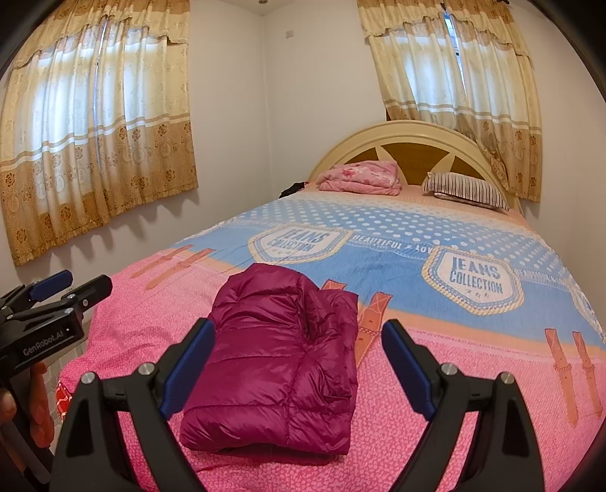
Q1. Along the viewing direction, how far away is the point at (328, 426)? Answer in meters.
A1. 0.188 m

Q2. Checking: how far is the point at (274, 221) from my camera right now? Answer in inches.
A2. 38.4 in

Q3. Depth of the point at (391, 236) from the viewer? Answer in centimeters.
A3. 75.7 cm

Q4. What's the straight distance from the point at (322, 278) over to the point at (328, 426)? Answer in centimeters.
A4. 39.1 cm

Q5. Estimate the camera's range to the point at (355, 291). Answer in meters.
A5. 0.504 m

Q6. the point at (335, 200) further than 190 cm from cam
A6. no

